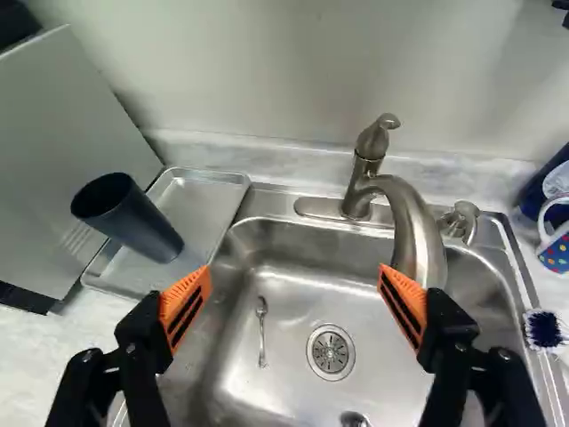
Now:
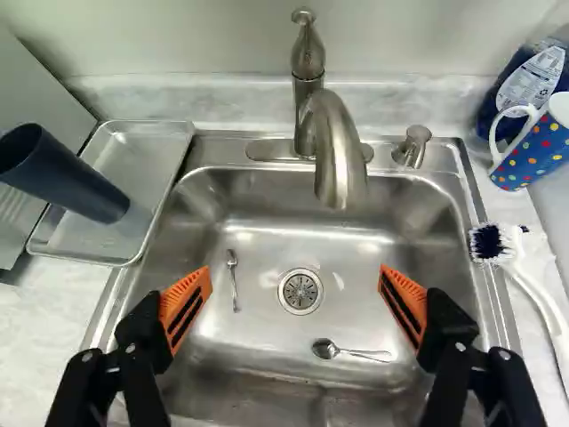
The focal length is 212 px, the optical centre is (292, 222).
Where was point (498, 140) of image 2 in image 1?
[544, 223]
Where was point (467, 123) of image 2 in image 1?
[510, 200]
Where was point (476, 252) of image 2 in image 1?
[533, 338]
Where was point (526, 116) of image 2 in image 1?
out of view
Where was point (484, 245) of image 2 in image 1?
[541, 332]
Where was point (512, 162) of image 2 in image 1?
[562, 247]
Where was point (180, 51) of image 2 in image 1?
[251, 119]
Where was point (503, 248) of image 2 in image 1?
[562, 339]
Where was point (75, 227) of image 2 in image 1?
[128, 263]
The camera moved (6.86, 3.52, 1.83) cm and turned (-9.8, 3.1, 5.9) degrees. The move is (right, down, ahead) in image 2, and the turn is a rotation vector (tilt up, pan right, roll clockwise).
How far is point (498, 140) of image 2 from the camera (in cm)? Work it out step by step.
Same point in image 1: (544, 223)
Lens distortion: too large to triangulate
Depth ≈ 37.4 cm
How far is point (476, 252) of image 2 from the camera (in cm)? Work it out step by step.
Same point in image 1: (533, 338)
Lens distortion: too large to triangulate
Depth ≈ 32.2 cm
